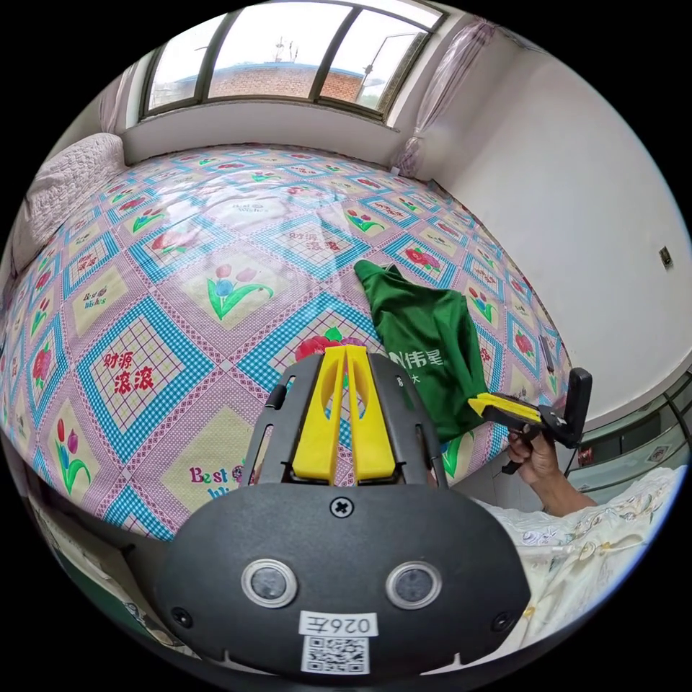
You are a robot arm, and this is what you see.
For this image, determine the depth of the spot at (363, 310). Estimated at 15.7 inches.
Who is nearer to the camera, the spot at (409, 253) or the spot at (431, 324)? That would be the spot at (431, 324).
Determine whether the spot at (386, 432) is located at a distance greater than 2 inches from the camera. Yes.
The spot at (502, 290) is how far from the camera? Close to 28.3 inches.
